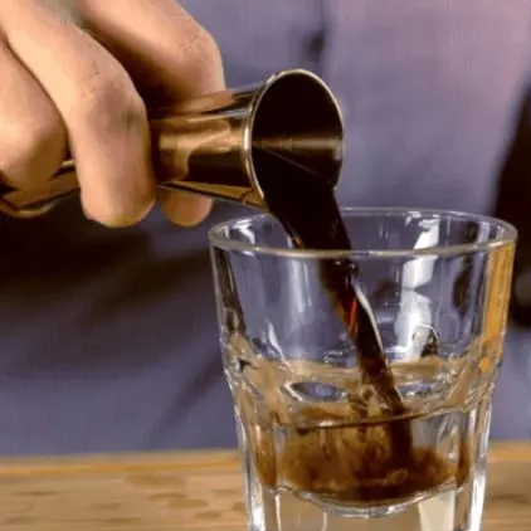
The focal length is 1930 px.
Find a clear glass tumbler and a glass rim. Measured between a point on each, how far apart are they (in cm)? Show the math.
Clear glass tumbler: at (329, 403), depth ≈ 52.7 cm
Glass rim: at (366, 252), depth ≈ 51.0 cm
Gap in the image plane ≈ 4.2 cm
Depth gap = 52.7 - 51.0 = 1.7 cm
Distance = sqrt(gap in the image plane^2 + depth gap^2) = sqrt(4.2^2 + 1.7^2) = 4.5 cm
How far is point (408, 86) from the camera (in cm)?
75.4
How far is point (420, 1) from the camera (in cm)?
74.5
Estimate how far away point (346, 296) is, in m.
0.518
